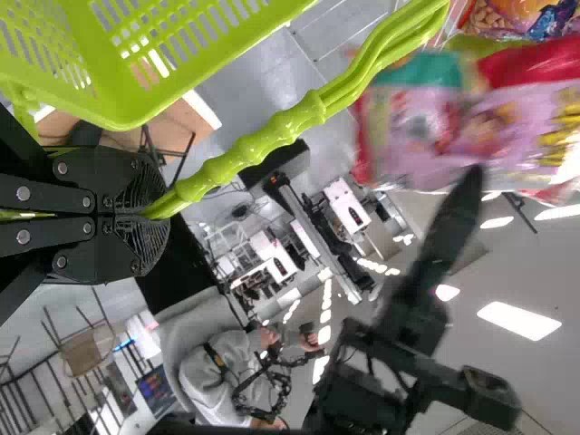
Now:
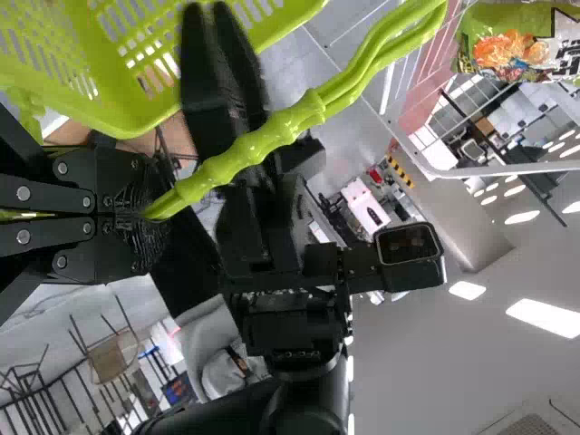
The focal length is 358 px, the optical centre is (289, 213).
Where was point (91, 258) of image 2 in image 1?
on the gripper
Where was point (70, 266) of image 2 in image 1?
on the gripper
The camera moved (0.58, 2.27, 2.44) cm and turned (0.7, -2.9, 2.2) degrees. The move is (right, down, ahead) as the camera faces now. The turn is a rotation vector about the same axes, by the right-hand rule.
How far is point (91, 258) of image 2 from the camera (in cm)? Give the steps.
Match in image 1: it moves with the camera, so can't triangulate
Depth ≈ 15.8 cm
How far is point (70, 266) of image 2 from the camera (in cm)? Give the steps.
Match in image 1: it moves with the camera, so can't triangulate
Depth ≈ 14.9 cm
